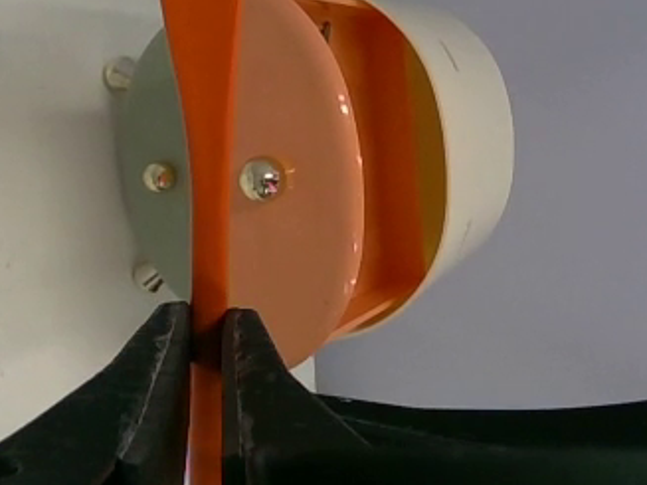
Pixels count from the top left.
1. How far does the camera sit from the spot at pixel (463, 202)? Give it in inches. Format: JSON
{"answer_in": 18.7}
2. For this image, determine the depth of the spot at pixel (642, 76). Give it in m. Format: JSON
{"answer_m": 0.713}
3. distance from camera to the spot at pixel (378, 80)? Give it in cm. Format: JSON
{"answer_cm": 46.4}
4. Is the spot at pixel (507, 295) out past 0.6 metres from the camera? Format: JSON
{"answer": true}
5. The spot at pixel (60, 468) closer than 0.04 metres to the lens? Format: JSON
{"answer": false}
